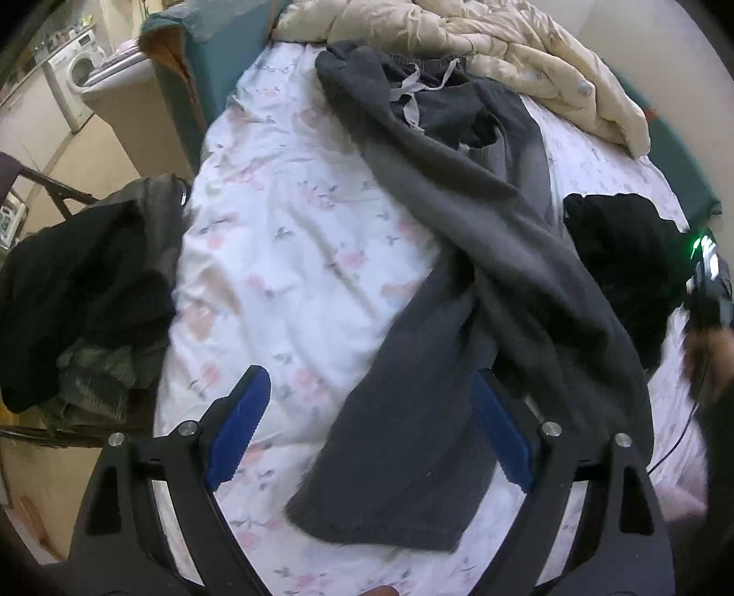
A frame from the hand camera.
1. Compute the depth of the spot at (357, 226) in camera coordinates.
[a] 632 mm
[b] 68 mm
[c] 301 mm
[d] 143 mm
[c]
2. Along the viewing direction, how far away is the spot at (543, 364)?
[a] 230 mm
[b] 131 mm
[a]
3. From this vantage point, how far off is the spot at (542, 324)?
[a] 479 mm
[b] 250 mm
[b]
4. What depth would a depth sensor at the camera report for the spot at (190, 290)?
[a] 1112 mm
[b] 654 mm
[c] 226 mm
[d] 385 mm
[c]
